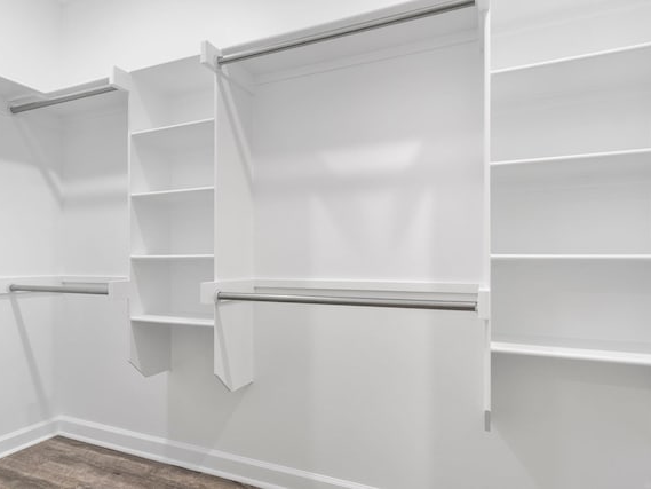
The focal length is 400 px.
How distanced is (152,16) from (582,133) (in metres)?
2.41

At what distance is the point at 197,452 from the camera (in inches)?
87.2

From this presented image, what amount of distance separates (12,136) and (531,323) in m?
3.03

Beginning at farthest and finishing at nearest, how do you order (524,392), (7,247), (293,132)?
(7,247) → (293,132) → (524,392)

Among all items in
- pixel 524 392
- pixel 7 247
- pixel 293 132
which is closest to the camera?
pixel 524 392

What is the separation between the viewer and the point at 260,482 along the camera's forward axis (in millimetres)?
2064

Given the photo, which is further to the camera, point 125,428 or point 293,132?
point 125,428

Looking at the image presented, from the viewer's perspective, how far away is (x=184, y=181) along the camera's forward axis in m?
2.28

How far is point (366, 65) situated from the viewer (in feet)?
6.23

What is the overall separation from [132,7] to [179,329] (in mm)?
2019

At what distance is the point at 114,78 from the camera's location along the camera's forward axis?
203cm

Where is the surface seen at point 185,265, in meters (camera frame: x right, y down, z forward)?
(-0.79, 0.12, 2.25)

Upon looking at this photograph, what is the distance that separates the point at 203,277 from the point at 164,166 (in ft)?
2.22

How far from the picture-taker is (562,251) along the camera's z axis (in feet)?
5.22

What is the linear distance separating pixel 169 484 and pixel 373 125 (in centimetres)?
209

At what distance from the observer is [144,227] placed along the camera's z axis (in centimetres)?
214

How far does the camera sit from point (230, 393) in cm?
214

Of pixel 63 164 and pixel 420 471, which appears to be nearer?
pixel 420 471

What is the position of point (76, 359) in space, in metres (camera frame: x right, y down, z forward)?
(-1.64, 0.75, 2.60)

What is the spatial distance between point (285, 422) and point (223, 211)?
1.09 metres

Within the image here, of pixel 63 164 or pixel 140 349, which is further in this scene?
pixel 63 164

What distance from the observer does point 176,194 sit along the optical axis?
1.99 m

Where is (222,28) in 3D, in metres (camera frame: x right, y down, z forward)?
(-0.57, -1.20, 2.22)
